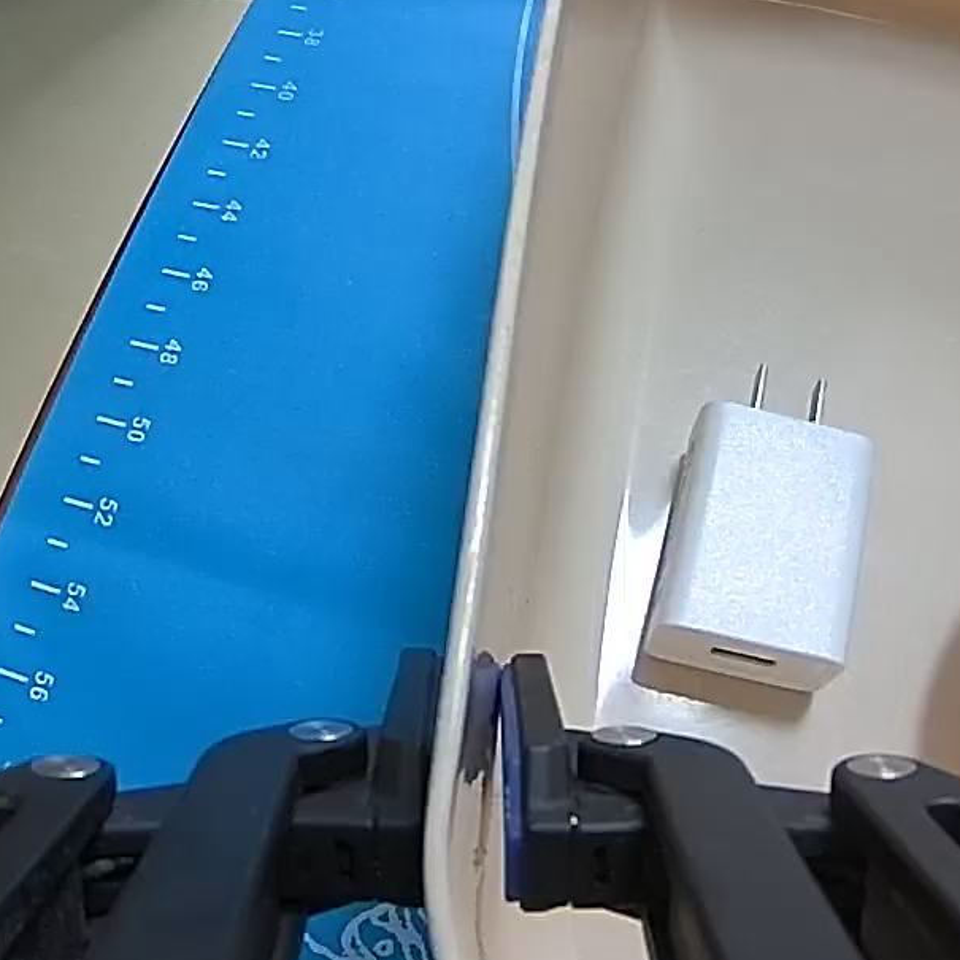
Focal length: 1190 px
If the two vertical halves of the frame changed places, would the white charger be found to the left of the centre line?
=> Yes.
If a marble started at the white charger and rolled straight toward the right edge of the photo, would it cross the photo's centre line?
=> No.
